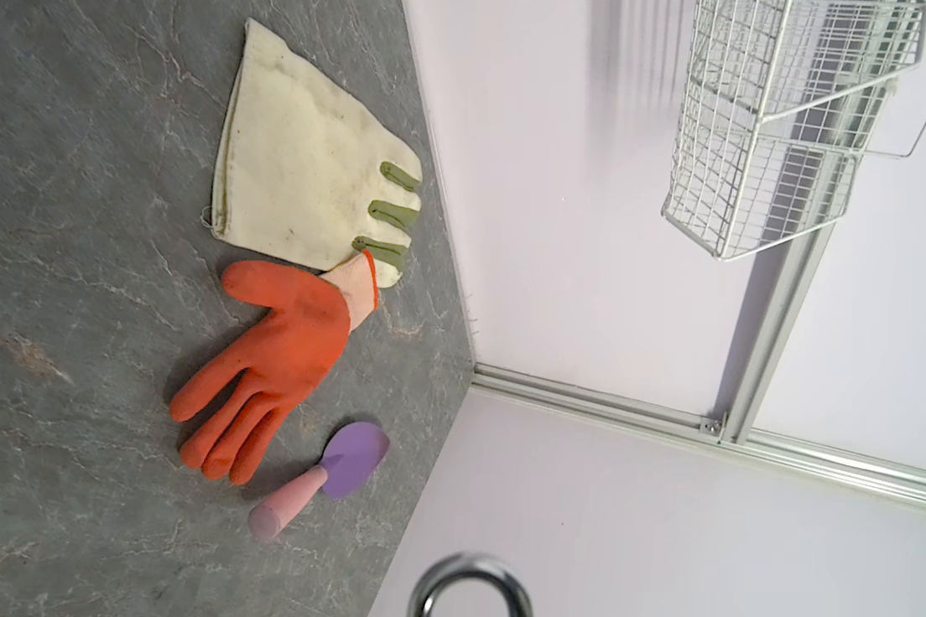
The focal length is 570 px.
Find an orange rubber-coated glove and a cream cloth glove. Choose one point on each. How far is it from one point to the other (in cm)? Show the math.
Orange rubber-coated glove: at (284, 355), depth ≈ 41.8 cm
Cream cloth glove: at (318, 179), depth ≈ 43.4 cm
Difference in the image plane ≈ 12.8 cm
Depth difference = 43.4 - 41.8 = 1.6 cm
Total distance = √(difference in the image plane² + depth difference²) = √(12.8² + 1.6²) = 12.9 cm
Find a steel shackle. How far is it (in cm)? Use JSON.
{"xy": [469, 564], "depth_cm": 9.3}
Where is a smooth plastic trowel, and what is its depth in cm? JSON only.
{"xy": [357, 448], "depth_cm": 57.0}
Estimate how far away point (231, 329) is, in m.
0.39
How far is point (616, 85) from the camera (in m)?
0.53
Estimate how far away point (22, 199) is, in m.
0.26
